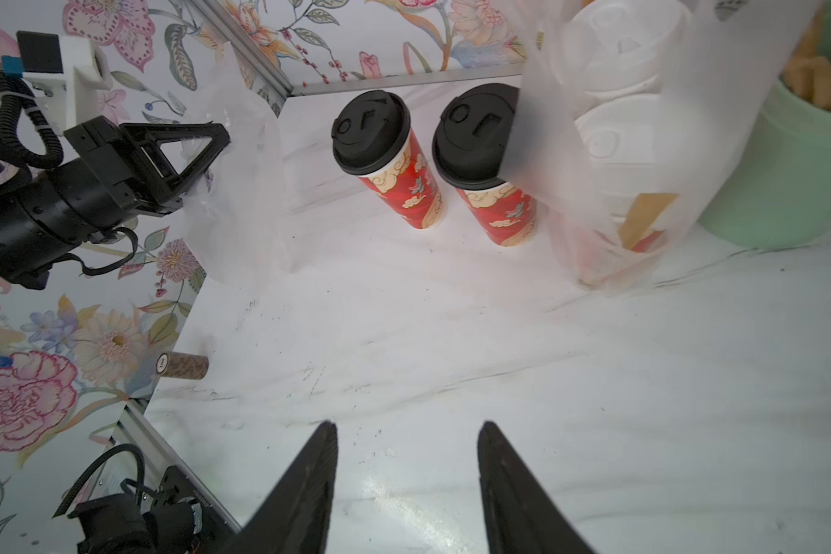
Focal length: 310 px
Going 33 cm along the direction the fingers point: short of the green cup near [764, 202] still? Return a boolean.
False

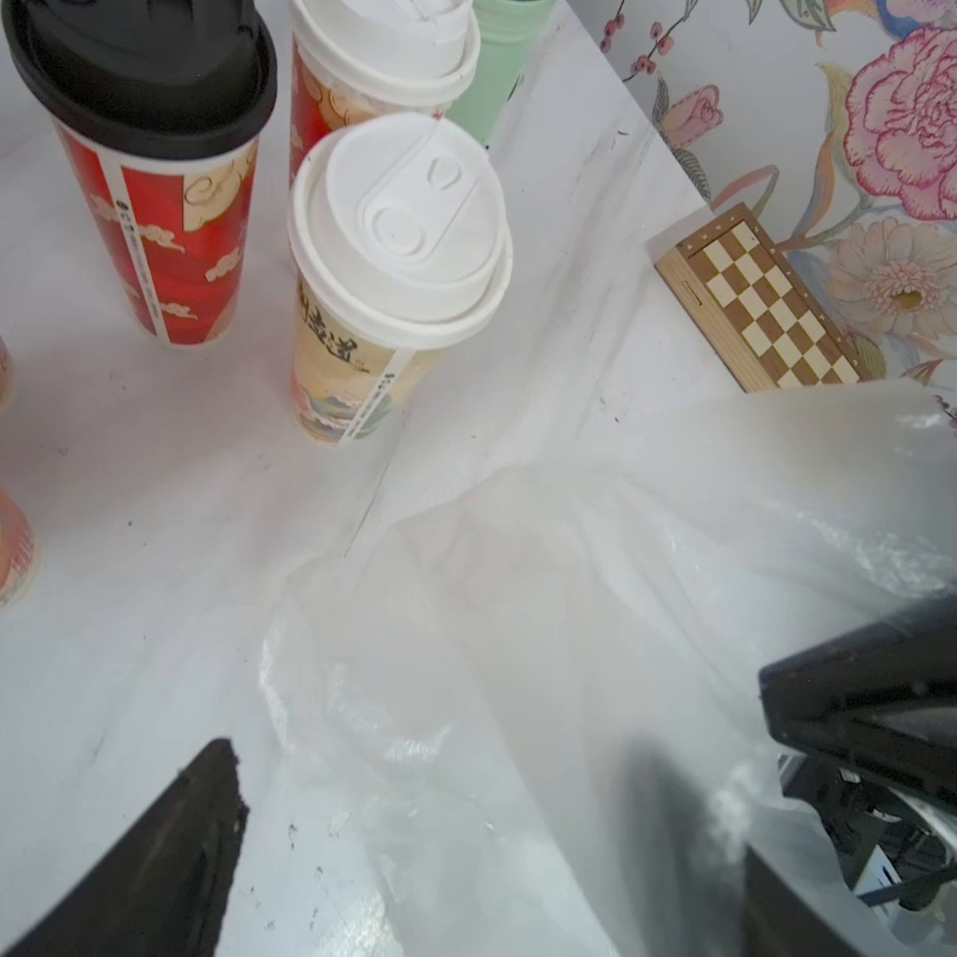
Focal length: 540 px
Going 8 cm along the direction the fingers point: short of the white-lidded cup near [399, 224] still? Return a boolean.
True

